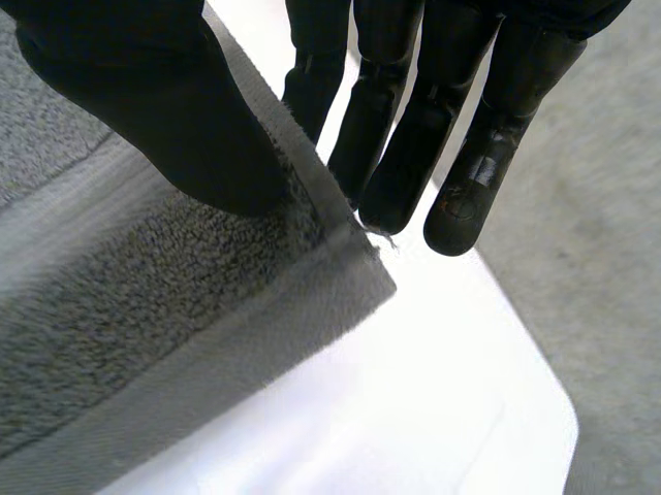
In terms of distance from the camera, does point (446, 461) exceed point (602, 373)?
no
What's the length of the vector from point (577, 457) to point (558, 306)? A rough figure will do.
roughly 261 mm
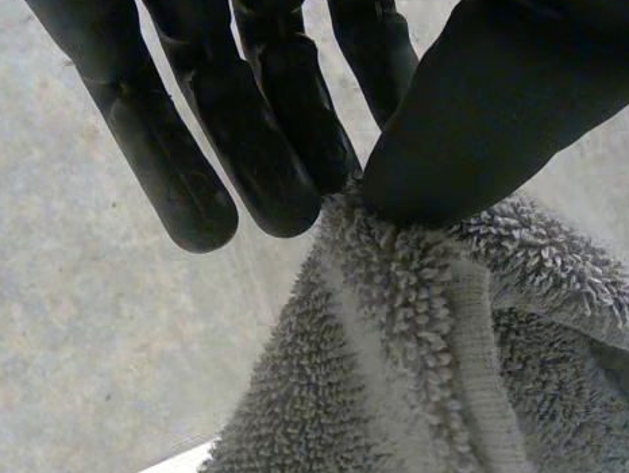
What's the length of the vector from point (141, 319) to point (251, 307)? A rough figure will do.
roughly 137 mm
